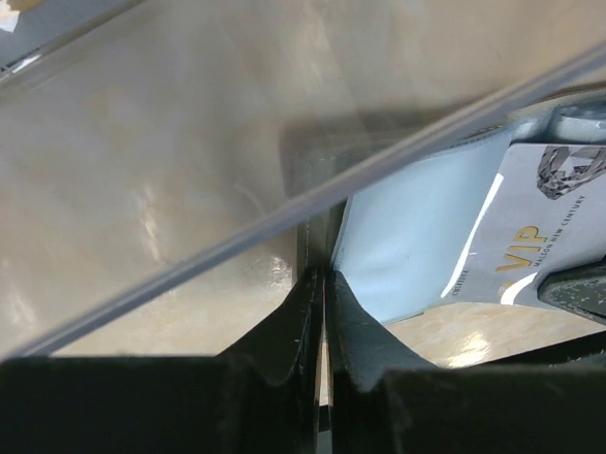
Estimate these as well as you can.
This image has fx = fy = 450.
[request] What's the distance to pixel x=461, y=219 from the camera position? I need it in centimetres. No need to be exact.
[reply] 14cm.
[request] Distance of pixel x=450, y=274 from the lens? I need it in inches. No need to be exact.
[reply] 7in.
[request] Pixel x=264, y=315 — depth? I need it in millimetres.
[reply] 163mm.
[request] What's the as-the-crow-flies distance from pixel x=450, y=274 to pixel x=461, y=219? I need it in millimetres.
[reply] 32mm.
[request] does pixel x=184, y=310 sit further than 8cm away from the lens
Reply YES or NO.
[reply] YES.
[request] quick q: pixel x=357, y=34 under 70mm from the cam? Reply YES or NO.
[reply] NO.
